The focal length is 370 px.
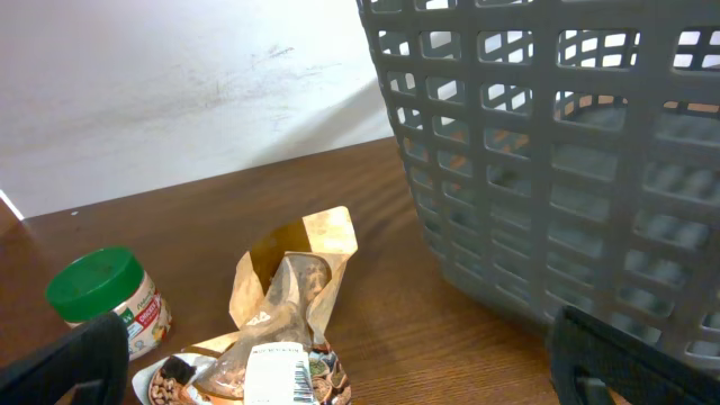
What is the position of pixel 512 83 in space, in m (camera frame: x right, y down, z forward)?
(0.062, -0.049, 0.149)

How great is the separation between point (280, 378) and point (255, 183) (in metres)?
0.39

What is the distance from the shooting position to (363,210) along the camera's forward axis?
1.481ft

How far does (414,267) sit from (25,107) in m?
0.62

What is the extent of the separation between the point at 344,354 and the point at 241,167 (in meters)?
0.43

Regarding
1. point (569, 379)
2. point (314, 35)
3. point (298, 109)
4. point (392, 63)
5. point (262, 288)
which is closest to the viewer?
point (569, 379)

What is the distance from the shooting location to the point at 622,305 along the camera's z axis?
174mm

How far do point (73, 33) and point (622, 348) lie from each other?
2.220ft

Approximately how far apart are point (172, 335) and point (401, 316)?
0.699ft

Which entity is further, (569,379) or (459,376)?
(459,376)

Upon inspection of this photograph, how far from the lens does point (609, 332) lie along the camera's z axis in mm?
75

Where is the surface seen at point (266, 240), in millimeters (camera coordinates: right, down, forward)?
(-84, 32, 321)

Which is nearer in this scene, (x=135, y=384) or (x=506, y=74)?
(x=506, y=74)

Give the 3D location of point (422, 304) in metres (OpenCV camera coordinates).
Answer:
(0.052, 0.087, 0.313)

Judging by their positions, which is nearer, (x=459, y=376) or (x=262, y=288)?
(x=459, y=376)

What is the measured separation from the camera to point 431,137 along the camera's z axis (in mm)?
207

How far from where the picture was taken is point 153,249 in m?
0.47

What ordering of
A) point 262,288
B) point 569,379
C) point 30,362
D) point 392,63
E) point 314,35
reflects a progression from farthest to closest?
point 314,35, point 262,288, point 392,63, point 569,379, point 30,362

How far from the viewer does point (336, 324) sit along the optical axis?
12.34 inches

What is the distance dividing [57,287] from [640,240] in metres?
0.39

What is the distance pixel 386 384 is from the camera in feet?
0.85

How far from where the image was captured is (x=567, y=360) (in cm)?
8.7

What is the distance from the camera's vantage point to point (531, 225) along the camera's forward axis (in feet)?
0.62
